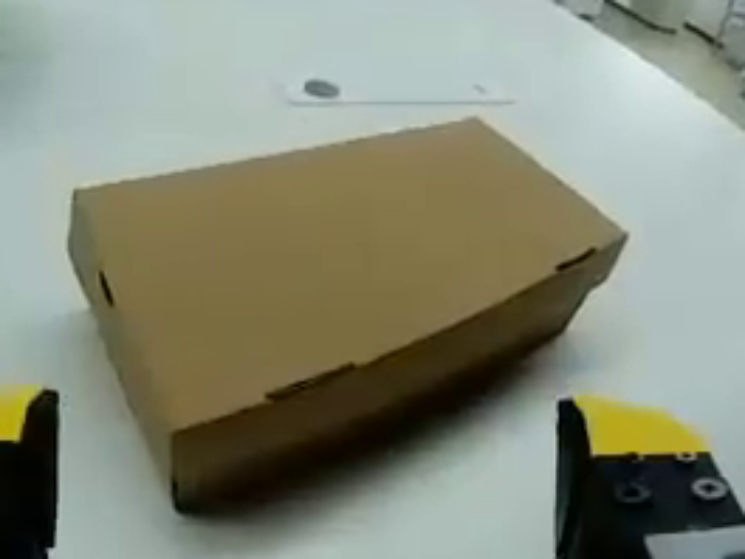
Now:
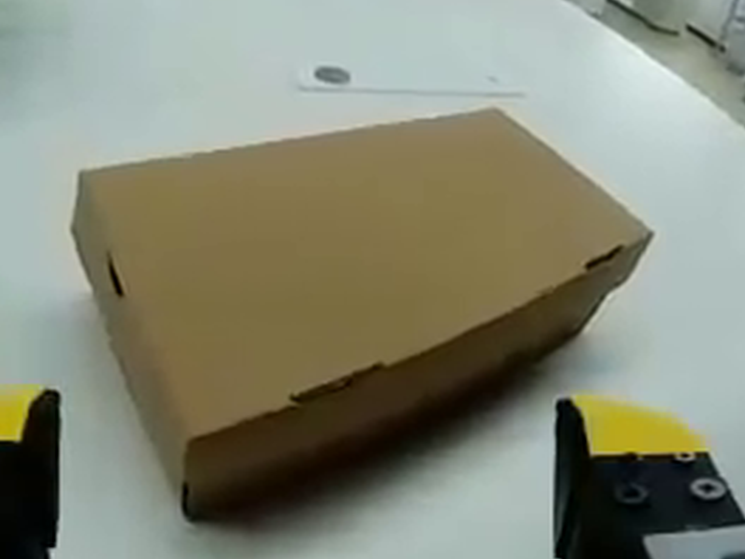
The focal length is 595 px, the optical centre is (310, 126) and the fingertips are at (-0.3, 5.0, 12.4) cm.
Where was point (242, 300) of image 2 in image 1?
[223, 306]
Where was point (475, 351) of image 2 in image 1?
[451, 350]
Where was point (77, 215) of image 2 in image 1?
[72, 232]
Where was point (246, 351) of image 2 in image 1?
[227, 352]
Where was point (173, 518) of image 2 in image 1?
[165, 510]
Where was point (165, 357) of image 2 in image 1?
[149, 356]
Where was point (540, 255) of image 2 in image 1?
[515, 258]
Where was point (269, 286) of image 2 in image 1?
[249, 293]
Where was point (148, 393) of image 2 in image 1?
[139, 394]
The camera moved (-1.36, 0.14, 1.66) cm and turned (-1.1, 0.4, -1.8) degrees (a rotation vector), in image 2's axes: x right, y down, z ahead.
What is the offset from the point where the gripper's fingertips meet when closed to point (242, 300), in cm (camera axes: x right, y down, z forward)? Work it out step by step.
Match in image 1: (223, 306)
Lens distortion: small
Without the rotation = (223, 306) rotated by (1.1, -0.4, 1.8) degrees = (214, 291)
Shift in x = 214 − 242 = -28 px
Pixels from centre = 214 − 310 = -96 px
Depth = (focal length × move right − pixels from centre × move ahead) ÷ shift = (595 × (-1.36) − (-96) × 1.66) ÷ (-28) = (-809.2 − (-159.36)) ÷ (-28) = -649.84 ÷ (-28) = 23.2 cm
Right of the camera ≈ -2.7 cm
Down from the camera ≈ 7.0 cm
Offset = (right, down, depth) − fingertips = (-2.7, 7.0, 23.2) − (-0.3, 5.0, 12.4) = (-2.4, 2.0, 10.8) cm
Between the fingers? no
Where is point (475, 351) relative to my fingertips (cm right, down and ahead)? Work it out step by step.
Match in image 1: (451, 350)
Lens distortion: too large to triangulate
Depth ≈ 25.8 cm
Right of the camera ≈ 7.8 cm
Down from the camera ≈ 10.6 cm
Offset = (right, down, depth) − fingertips = (7.8, 10.6, 25.8) − (-0.3, 5.0, 12.4) = (8.1, 5.6, 13.4) cm
Between the fingers? no
